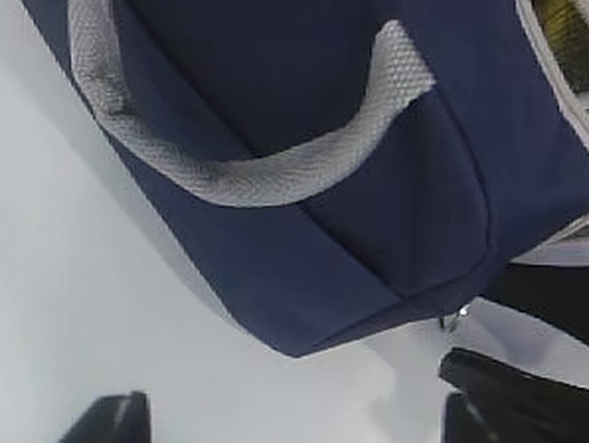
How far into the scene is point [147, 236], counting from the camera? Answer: Roughly 42.9 cm
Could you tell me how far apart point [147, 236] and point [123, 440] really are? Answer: Roughly 33.0 cm
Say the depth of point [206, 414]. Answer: Roughly 42.6 cm
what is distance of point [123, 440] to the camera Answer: Roughly 10.3 cm
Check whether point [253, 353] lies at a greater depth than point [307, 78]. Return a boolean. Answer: True
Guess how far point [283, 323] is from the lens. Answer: Roughly 40.0 cm
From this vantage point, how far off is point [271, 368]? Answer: Roughly 44.1 cm
